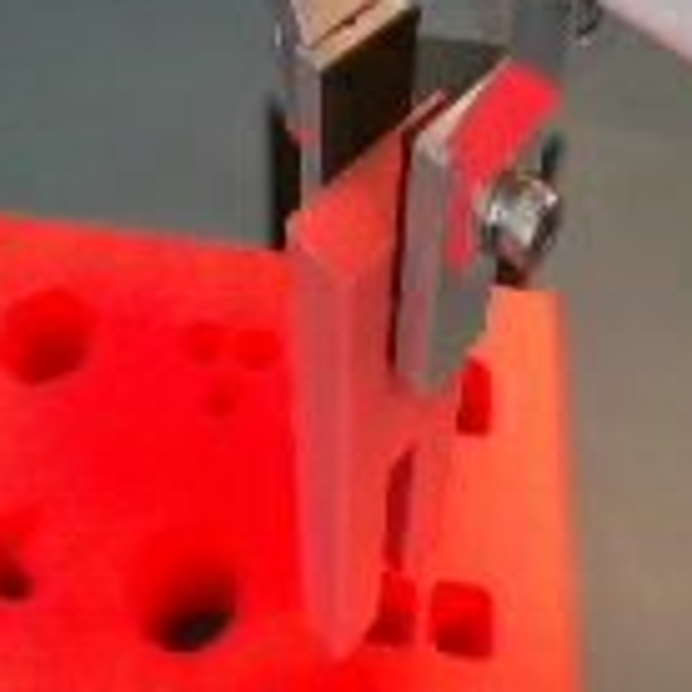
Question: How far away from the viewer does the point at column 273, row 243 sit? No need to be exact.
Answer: 36 centimetres.

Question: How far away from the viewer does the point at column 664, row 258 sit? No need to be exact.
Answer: 39 centimetres.

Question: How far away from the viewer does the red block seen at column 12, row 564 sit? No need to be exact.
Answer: 26 centimetres.

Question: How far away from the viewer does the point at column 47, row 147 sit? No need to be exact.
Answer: 40 centimetres.

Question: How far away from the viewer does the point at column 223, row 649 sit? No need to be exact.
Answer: 23 centimetres.

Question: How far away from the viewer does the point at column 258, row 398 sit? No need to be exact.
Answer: 28 centimetres.

